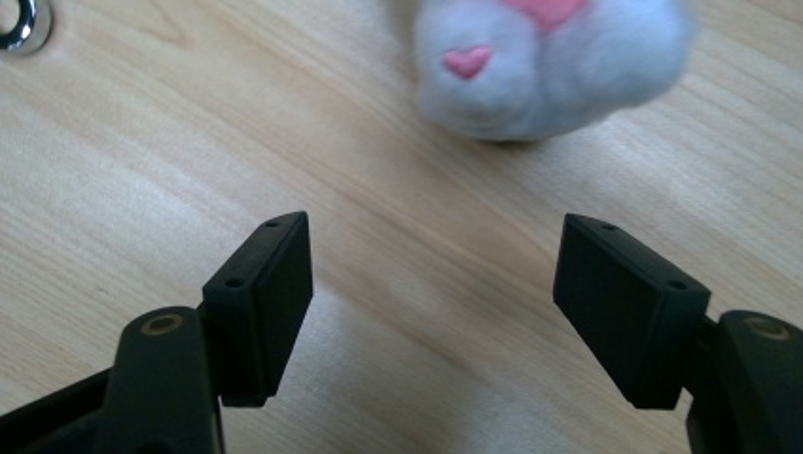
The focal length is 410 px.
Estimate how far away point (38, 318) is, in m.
0.128
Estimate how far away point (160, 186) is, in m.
0.125
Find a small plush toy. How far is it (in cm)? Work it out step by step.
Location: (533, 65)
Opposite edges: (419, 70), (682, 70)
Apparent size = 682 - 419 = 263 px
Actual size ≈ 4.7 cm
Distance = focal length × actual size / apparent size = 410 × 4.7 / 263 = 7.3 cm
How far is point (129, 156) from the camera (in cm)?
12.5
